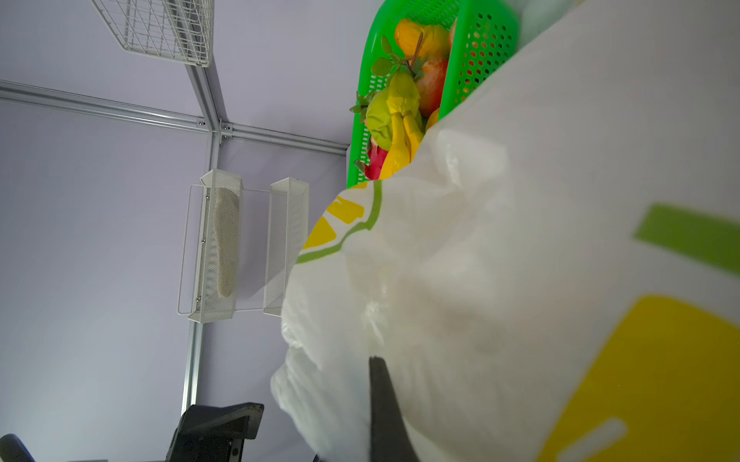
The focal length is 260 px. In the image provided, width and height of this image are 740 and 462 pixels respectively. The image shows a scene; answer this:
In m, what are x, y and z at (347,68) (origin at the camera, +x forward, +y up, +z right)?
(0.545, 0.305, -0.039)

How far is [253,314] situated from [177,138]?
50.2 cm

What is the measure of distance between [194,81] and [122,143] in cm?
31.2

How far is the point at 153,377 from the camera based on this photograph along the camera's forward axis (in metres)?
0.623

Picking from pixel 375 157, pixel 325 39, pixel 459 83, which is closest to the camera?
pixel 459 83

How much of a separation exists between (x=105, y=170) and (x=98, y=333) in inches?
14.63

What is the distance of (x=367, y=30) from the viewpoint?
459 millimetres

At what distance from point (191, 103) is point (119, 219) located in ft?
1.074

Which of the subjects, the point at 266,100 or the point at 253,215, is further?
the point at 253,215

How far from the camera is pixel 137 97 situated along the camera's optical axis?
651mm

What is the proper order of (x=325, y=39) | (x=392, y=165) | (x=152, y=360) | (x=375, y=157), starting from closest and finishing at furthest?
(x=392, y=165) < (x=375, y=157) < (x=325, y=39) < (x=152, y=360)

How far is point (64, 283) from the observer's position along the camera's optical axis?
0.594 meters

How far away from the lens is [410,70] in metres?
0.310

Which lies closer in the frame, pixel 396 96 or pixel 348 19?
pixel 396 96

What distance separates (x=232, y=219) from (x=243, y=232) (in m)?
0.112

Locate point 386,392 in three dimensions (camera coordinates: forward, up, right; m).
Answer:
(0.074, -0.045, 0.006)

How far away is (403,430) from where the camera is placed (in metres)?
0.063

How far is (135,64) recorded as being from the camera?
546 mm

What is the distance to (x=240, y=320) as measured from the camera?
2.299 feet

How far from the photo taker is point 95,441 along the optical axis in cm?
57.2

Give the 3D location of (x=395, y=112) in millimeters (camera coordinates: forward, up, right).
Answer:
(273, 109, 31)

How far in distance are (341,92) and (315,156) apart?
10.71 inches

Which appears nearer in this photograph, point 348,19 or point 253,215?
point 348,19
